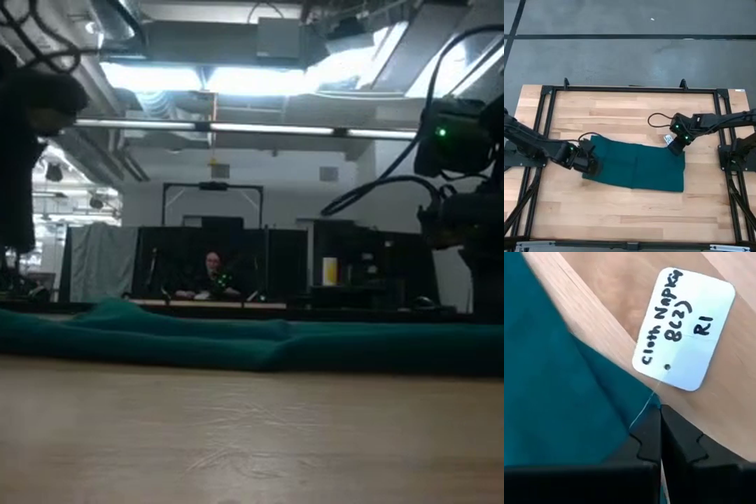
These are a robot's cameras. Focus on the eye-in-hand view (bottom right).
Prompt: Along the viewing direction, how far away is the white tag at x=685, y=327?
A: 6.8 cm B: 4.5 cm C: 3.0 cm D: 10.4 cm
Response: D

Prompt: How wide does the white tag at x=685, y=327 measure?
A: 1.8 cm B: 0.9 cm C: 3.5 cm
Response: C

Prompt: Please, the length of the white tag at x=685, y=327?
A: 5.1 cm B: 17.4 cm C: 9.4 cm
Response: A

